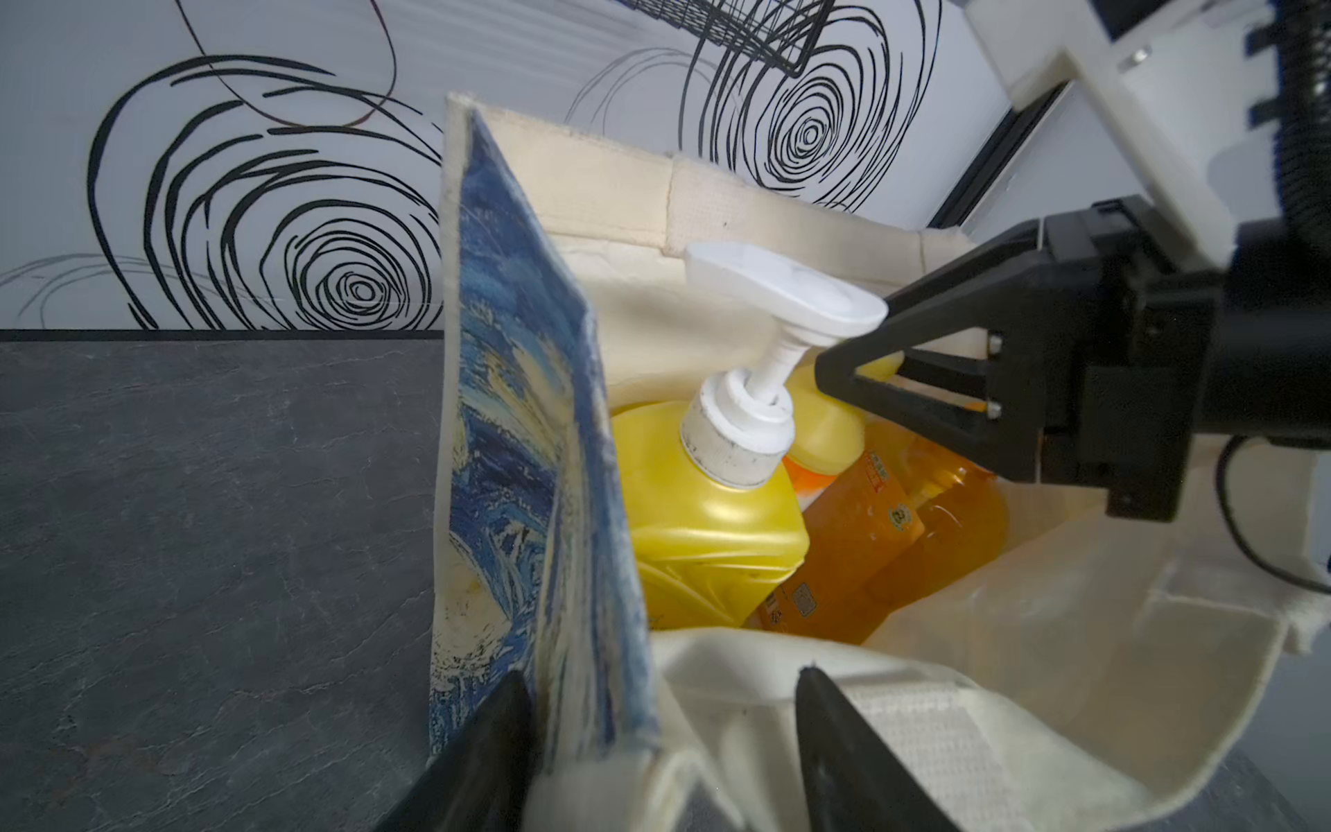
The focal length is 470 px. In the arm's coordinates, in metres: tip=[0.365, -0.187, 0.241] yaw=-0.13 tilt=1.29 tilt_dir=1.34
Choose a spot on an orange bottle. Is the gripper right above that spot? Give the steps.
Orange bottle: at (922, 532)
Where the gripper would land: below the picture
Gap right in the picture ≈ 0.173 m
Gap up in the picture ≈ 0.109 m
Picture right, in the arm's axes = (cos(yaw), sin(yaw)) = (cos(-0.13), sin(-0.13)) = (0.992, -0.130)
Picture up, in the arm's axes = (-sin(yaw), cos(yaw)) = (0.130, 0.992)
Move = gap right × picture right + gap up × picture up = 0.173 × (0.992, -0.130) + 0.109 × (0.130, 0.992) = (0.186, 0.086) m
Goal = tip + move = (0.365, -0.187) + (0.186, 0.086) = (0.551, -0.101) m
Distance to move = √(0.186² + 0.086²) = 0.205 m
Lined up (within 0.02 m)? 0.205 ≥ 0.02, so no
